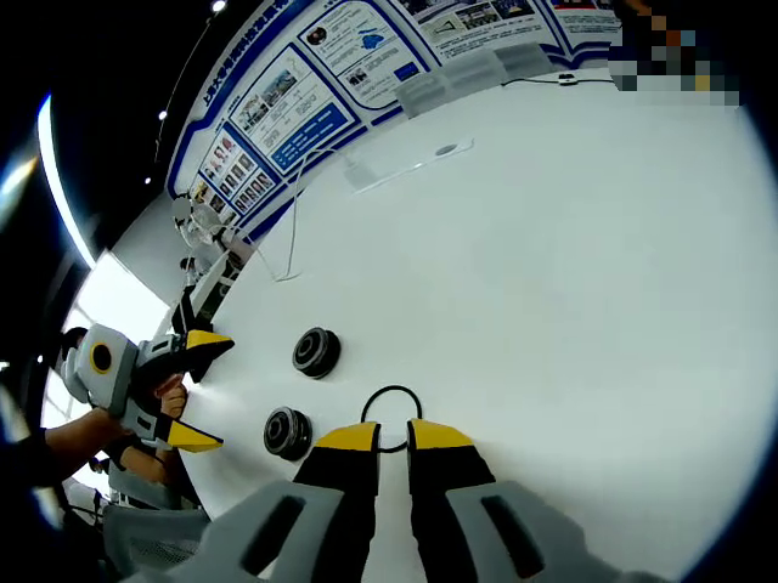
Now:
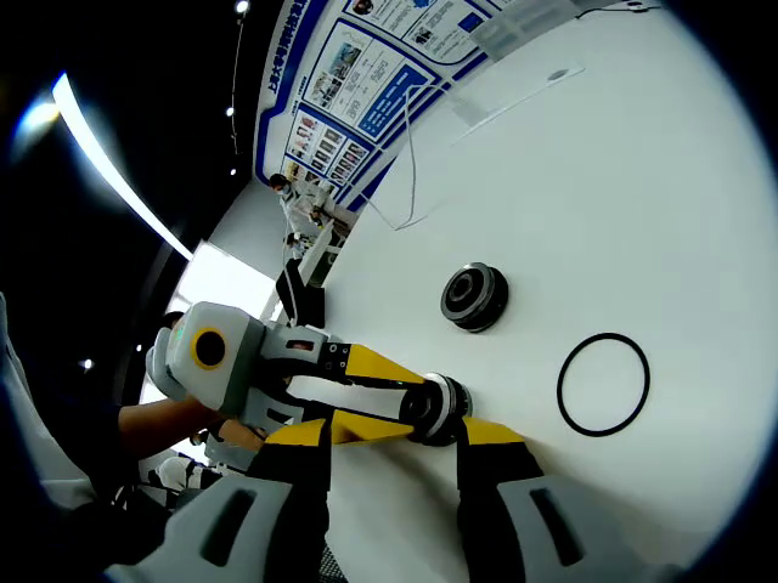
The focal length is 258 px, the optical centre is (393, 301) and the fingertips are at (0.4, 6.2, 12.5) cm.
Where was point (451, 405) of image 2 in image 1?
[294, 429]
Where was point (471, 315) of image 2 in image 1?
[310, 366]
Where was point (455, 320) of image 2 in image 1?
[300, 369]
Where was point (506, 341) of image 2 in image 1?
[333, 387]
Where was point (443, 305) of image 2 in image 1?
[294, 357]
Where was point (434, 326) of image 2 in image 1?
[287, 372]
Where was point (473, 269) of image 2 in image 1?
[315, 332]
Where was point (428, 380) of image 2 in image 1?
[280, 411]
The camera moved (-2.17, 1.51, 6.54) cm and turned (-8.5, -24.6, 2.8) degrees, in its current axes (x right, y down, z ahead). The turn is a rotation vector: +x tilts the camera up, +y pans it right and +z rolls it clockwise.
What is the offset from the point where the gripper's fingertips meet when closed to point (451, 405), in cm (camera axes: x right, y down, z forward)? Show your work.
Same point in image 1: (294, 429)
Lens distortion: too large to triangulate
Depth ≈ 12.0 cm
Right of the camera ≈ 2.9 cm
Down from the camera ≈ 5.2 cm
From the fingertips = (right, down, depth) − fingertips = (2.9, 5.2, 12.0) − (0.4, 6.2, 12.5) = (2.5, -1.0, -0.5) cm
Would closing now pinch that exact spot? maybe
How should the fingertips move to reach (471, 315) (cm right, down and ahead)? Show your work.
Same point in image 1: (310, 366)
Lens distortion: too large to triangulate
Depth ≈ 14.2 cm
Right of the camera = (x − centre x) × depth / focal length = (471 − 393) × 14.2 / 258 = 4.3 cm
Down from the camera = (y − centre y) × depth / focal length = (315 − 301) × 14.2 / 258 = 0.8 cm
From the fingertips = (right, down, depth) − fingertips = (4.3, 0.8, 14.2) − (0.4, 6.2, 12.5) = (3.9, -5.4, 1.7) cm
Would closing now pinch that exact spot? no
